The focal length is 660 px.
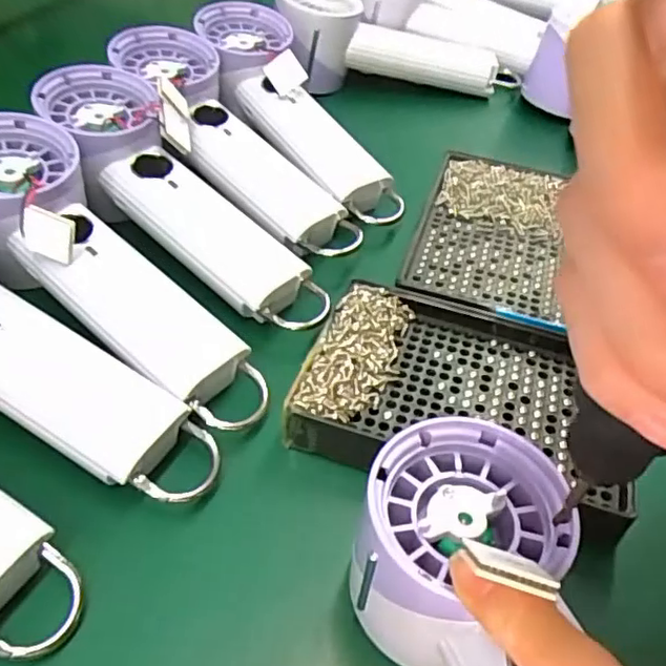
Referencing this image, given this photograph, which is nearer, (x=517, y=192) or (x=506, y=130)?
(x=517, y=192)

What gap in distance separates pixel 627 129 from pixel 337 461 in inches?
7.63

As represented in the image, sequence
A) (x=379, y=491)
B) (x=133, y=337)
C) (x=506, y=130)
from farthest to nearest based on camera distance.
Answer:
(x=506, y=130) > (x=133, y=337) > (x=379, y=491)

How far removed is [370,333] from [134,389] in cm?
10.3

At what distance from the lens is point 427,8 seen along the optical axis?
1.784 feet

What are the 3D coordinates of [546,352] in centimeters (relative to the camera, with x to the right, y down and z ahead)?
(10.0, 0.9, 30.7)

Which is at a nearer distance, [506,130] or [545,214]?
[545,214]

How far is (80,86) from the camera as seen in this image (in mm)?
359

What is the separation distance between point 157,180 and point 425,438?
0.661ft

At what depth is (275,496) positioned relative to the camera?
0.269 m

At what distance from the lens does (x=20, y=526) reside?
218mm

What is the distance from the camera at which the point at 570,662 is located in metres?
0.148

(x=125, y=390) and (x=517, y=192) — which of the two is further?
(x=517, y=192)

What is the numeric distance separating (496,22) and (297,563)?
49.3cm

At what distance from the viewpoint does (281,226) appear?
35.2cm

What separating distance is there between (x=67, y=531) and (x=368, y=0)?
17.24 inches

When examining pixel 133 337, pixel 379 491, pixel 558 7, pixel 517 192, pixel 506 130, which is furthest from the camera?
pixel 558 7

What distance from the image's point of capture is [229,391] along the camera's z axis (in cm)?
29.0

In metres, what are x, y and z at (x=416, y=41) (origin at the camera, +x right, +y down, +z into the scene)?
(0.065, -0.226, 0.509)

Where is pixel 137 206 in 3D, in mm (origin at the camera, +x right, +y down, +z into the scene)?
(-99, -64, 333)

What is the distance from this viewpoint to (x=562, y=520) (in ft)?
0.652

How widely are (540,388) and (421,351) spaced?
0.179 ft

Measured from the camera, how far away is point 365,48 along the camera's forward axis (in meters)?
0.489
